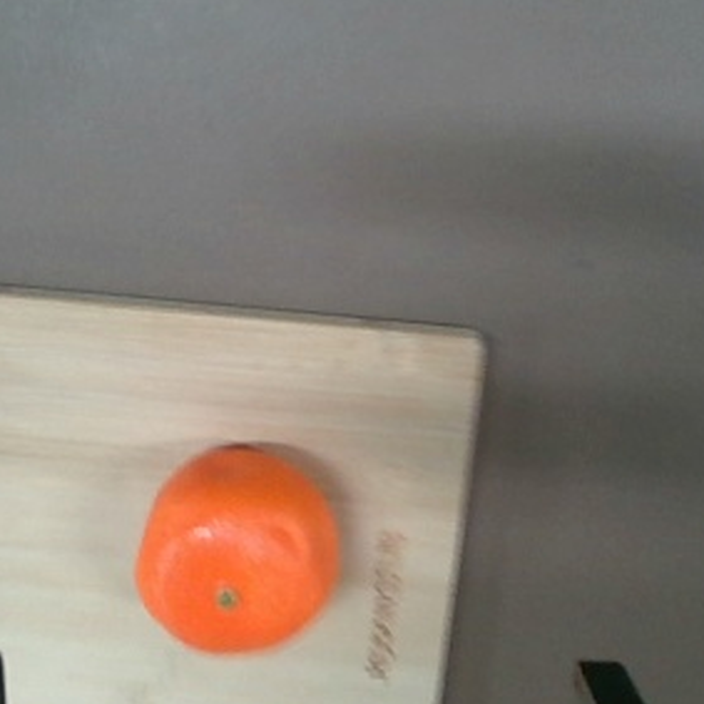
the orange located at x=235, y=568 width (real): 3 inches
depth to the orange located at x=235, y=568: 13 inches
